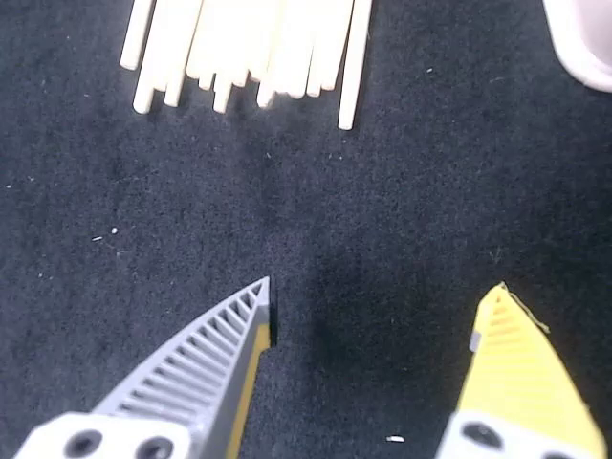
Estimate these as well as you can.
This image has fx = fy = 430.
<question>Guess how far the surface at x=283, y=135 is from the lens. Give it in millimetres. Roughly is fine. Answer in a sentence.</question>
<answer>Measured from the camera, the surface at x=283, y=135 is 149 millimetres away.</answer>
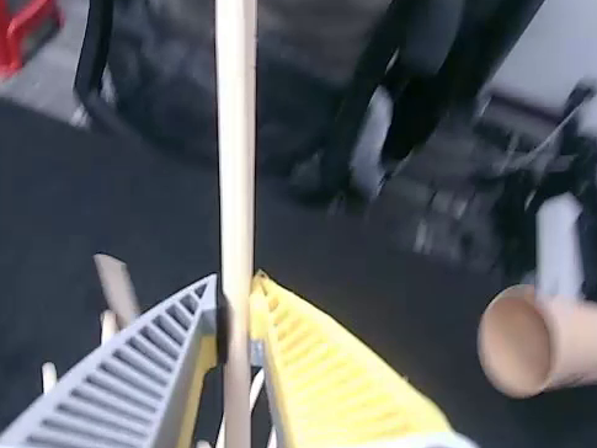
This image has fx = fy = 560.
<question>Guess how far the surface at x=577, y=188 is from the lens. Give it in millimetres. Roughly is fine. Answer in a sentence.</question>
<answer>Measured from the camera, the surface at x=577, y=188 is 1374 millimetres away.</answer>
